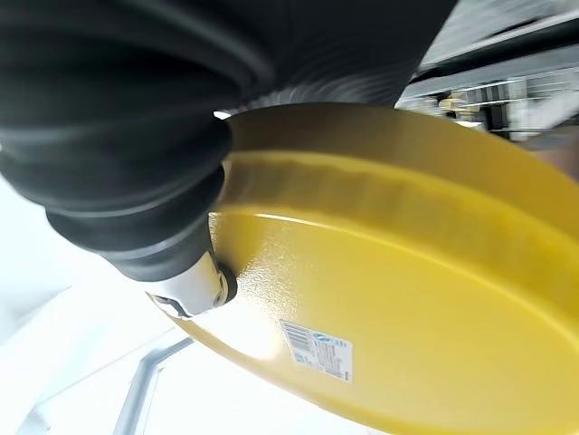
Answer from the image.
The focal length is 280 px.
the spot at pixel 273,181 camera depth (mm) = 75
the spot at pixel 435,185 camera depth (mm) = 66
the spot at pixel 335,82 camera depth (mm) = 89
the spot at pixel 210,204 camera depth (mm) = 67
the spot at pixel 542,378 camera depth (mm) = 92
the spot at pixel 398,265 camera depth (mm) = 77
